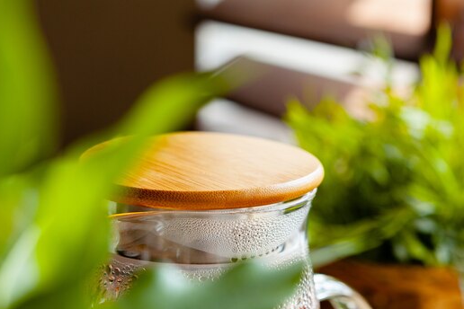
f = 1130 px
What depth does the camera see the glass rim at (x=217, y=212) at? 17 inches
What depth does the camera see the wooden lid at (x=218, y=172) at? 18 inches
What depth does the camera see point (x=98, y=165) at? 10 inches
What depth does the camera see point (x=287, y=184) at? 17 inches
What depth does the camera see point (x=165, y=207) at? 17 inches
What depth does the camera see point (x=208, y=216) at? 17 inches
